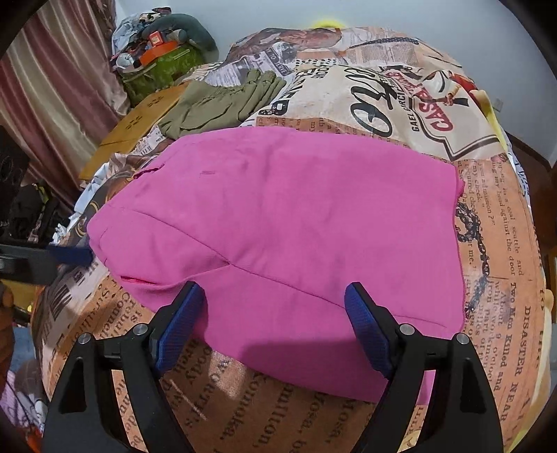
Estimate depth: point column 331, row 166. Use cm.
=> 16
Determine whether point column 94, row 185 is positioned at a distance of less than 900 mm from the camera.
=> yes
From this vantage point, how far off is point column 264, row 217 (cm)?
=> 14
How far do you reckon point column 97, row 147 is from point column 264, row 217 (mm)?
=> 1789
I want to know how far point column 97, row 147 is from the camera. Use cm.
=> 114
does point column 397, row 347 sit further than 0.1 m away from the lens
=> no
